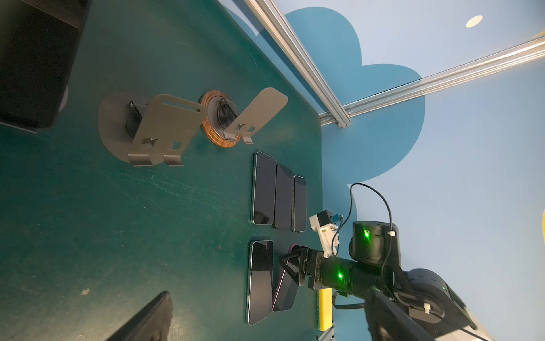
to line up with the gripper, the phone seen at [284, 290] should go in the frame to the left.
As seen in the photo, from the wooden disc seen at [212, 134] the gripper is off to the right.
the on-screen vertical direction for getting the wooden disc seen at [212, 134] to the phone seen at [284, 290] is down
